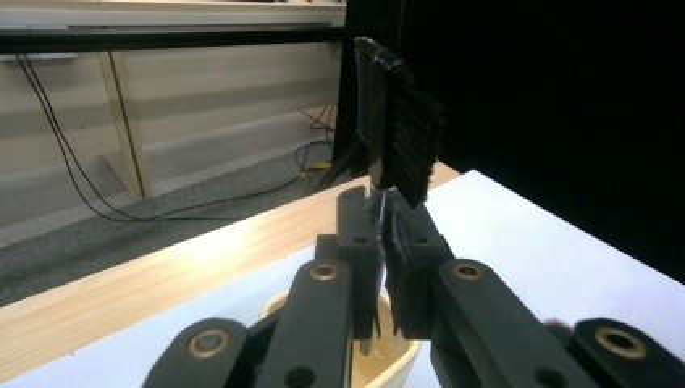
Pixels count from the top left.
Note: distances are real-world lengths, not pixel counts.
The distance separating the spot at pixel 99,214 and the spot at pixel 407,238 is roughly 157.7 cm.
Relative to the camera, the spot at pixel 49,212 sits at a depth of 124.4 cm.
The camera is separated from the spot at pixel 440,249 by 7.6 cm.
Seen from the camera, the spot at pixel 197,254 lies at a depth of 40.5 cm.
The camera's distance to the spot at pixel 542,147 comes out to 100.7 cm.
